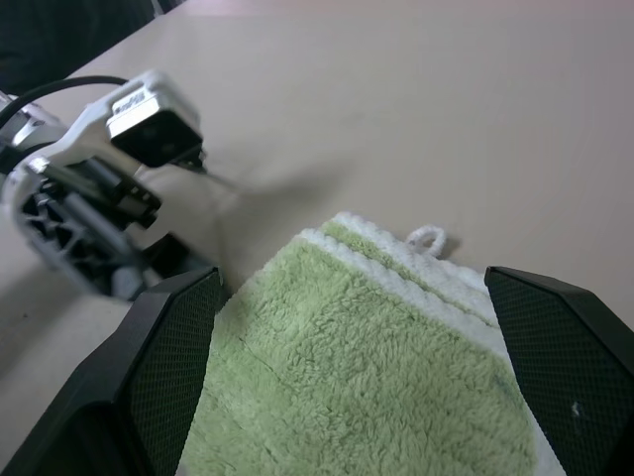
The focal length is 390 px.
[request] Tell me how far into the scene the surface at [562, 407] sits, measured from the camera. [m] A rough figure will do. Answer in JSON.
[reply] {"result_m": 0.07}
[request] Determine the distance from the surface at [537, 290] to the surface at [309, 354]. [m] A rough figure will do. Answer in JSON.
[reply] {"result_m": 0.11}
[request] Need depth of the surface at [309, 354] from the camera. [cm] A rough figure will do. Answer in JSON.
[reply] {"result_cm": 17}
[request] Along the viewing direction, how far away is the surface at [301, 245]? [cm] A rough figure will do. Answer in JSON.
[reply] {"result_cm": 21}
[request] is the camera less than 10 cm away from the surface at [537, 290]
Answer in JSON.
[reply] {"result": true}
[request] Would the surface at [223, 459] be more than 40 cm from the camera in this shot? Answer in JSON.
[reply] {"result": false}
